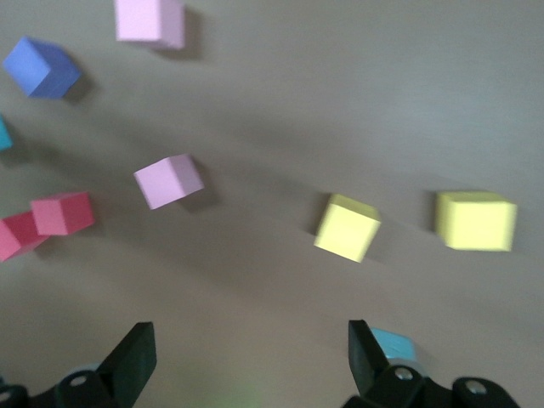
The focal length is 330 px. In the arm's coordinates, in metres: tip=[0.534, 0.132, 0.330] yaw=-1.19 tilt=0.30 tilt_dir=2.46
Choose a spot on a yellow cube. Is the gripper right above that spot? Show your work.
Yellow cube: at (350, 223)
Going straight down, the gripper lands at: (323, 189)
Gap right in the picture: about 0.042 m
Gap up in the picture: about -0.031 m
Picture right, in the arm's axes = (cos(yaw), sin(yaw)) = (cos(-1.19), sin(-1.19)) = (0.372, -0.928)
Picture up, in the arm's axes = (-sin(yaw), cos(yaw)) = (0.928, 0.372)
Move = gap right * picture right + gap up * picture up = 0.042 * (0.372, -0.928) + (-0.031) * (0.928, 0.372) = (-0.013, -0.051) m
Goal = tip + move = (0.534, 0.132) + (-0.013, -0.051) = (0.521, 0.081) m
Distance to move = sqrt((-0.013)^2 + (-0.051)^2) = 0.053 m
Lined up (within 0.02 m)? 0.053 >= 0.02, so no
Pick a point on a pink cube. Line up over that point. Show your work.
Pink cube: at (171, 178)
Going straight down, the gripper lands at: (323, 189)
Gap right in the picture: about -0.206 m
Gap up in the picture: about 0.019 m
Picture right, in the arm's axes = (cos(yaw), sin(yaw)) = (cos(-1.19), sin(-1.19)) = (0.372, -0.928)
Picture up, in the arm's axes = (-sin(yaw), cos(yaw)) = (0.928, 0.372)
Move = gap right * picture right + gap up * picture up = -0.206 * (0.372, -0.928) + 0.019 * (0.928, 0.372) = (-0.059, 0.198) m
Goal = tip + move = (0.534, 0.132) + (-0.059, 0.198) = (0.475, 0.330) m
Distance to move = sqrt((-0.059)^2 + 0.198^2) = 0.207 m
Lined up to begin with (within 0.02 m)? 0.207 >= 0.02, so no
